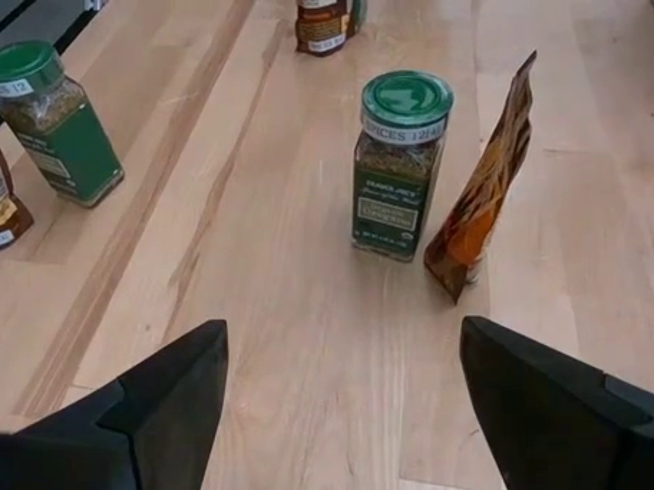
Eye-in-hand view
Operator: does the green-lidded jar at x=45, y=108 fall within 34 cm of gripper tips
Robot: yes
